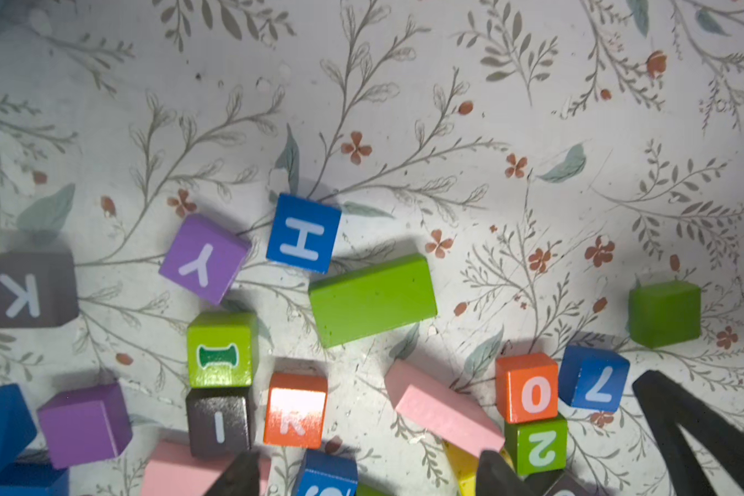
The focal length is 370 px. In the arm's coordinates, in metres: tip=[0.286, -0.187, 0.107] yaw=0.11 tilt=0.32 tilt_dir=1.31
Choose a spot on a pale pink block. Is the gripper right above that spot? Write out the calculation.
Pale pink block: pixel (425, 400)
Where the gripper would land: (356, 336)
Error right in the image: about 0.033 m
Error up in the image: about -0.027 m
Image right, in the arm's axes = (cos(yaw), sin(yaw)) = (cos(0.11), sin(0.11)) = (0.994, 0.110)
Image up, in the arm's axes = (-sin(yaw), cos(yaw)) = (-0.110, 0.994)
Move = error right * image right + error up * image up = 0.033 * (0.994, 0.110) + (-0.027) * (-0.110, 0.994) = (0.036, -0.023) m
Goal = tip + move = (0.286, -0.187) + (0.036, -0.023) = (0.322, -0.210) m
Distance to move = sqrt(0.036^2 + (-0.023)^2) = 0.043 m
Lined up (within 0.02 m)? 0.043 >= 0.02, so no
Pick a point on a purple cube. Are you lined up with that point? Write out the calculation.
Purple cube: pixel (209, 252)
Where the gripper would land: (356, 336)
Error right in the image: about -0.066 m
Error up in the image: about 0.041 m
Image right, in the arm's axes = (cos(yaw), sin(yaw)) = (cos(0.11), sin(0.11)) = (0.994, 0.110)
Image up, in the arm's axes = (-sin(yaw), cos(yaw)) = (-0.110, 0.994)
Move = error right * image right + error up * image up = -0.066 * (0.994, 0.110) + 0.041 * (-0.110, 0.994) = (-0.070, 0.033) m
Goal = tip + move = (0.286, -0.187) + (-0.070, 0.033) = (0.216, -0.154) m
Distance to move = sqrt((-0.070)^2 + 0.033^2) = 0.077 m
Lined up (within 0.02 m)? 0.077 >= 0.02, so no
